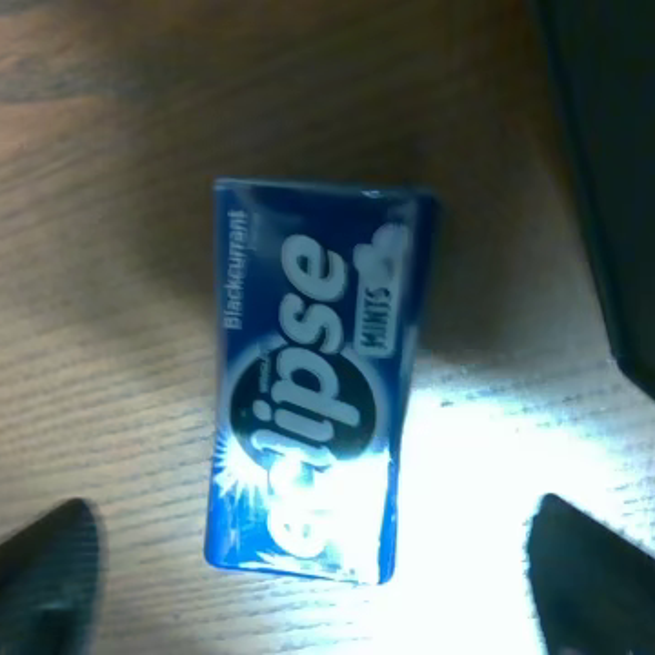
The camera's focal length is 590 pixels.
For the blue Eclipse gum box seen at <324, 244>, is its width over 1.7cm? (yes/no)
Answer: yes
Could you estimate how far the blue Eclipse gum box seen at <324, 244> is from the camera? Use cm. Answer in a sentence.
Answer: Relative to the camera, the blue Eclipse gum box seen at <324, 244> sits at a depth of 9.9cm.
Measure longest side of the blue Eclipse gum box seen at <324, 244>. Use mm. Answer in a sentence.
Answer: Taking its longest dimension, the blue Eclipse gum box seen at <324, 244> measures about 74mm.
